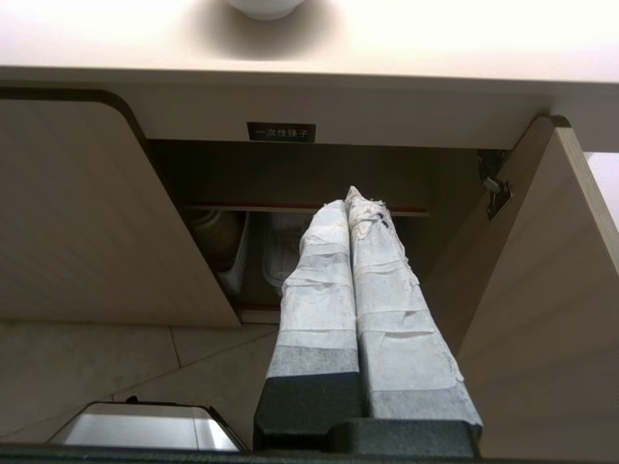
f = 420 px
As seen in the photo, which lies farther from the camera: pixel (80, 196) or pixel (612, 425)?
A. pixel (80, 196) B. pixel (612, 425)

A

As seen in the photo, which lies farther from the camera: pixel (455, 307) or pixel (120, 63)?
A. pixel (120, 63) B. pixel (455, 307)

B

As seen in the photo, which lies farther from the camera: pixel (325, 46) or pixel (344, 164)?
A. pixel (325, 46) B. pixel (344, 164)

B

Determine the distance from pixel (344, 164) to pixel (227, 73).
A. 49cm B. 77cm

A

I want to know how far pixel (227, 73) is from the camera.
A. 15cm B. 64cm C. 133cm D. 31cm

D

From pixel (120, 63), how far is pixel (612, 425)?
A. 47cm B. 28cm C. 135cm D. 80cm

A

